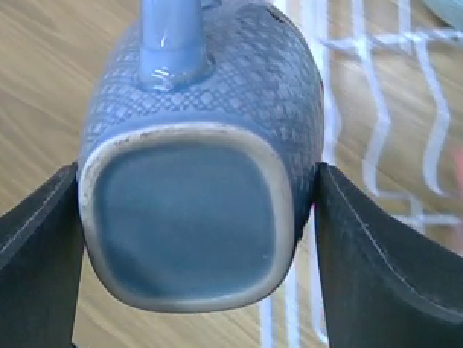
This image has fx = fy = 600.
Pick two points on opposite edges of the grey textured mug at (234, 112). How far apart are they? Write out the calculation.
Physical span ≈ 5.3 cm
Endpoints: (101, 79), (322, 134)
Span in pixels = sqrt((322 - 101)^2 + (134 - 79)^2) = 228 px
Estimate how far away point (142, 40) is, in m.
0.12
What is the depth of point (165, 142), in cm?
11.2
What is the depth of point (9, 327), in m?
0.09
